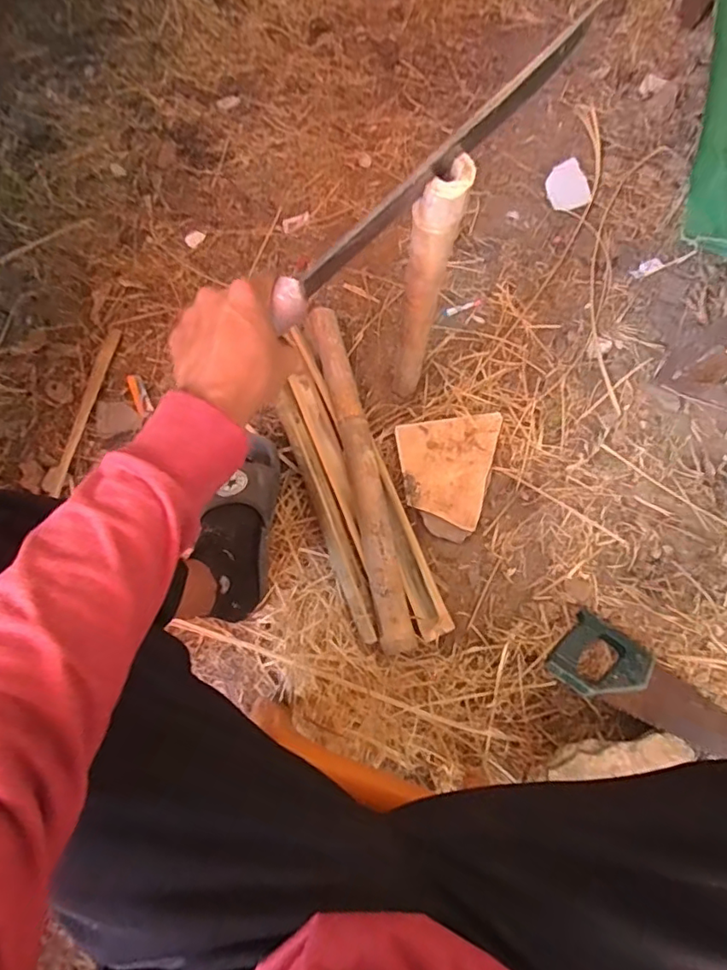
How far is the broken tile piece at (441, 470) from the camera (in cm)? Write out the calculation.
Edge pixels: (458, 417), (458, 543)
True size ≈ 17.4 cm
Size in pixels = 543 − 417 = 126 px
Focal length ≈ 550 px
Distance = focal length × true size ÷ size in pixels = 550 × 17.4 ÷ 126 = 76.0 cm
